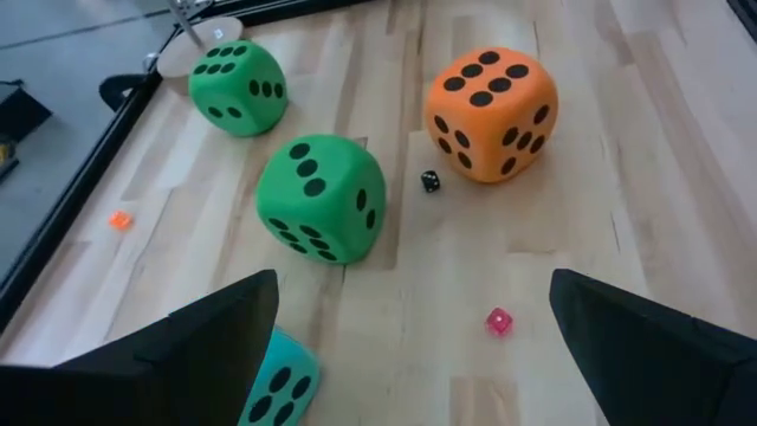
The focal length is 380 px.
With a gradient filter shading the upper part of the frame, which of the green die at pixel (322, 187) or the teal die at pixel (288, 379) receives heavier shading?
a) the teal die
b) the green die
b)

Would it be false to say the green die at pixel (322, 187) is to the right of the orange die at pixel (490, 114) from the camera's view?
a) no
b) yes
b)

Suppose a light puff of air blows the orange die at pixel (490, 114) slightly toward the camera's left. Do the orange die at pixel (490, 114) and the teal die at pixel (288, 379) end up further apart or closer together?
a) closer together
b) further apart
a)

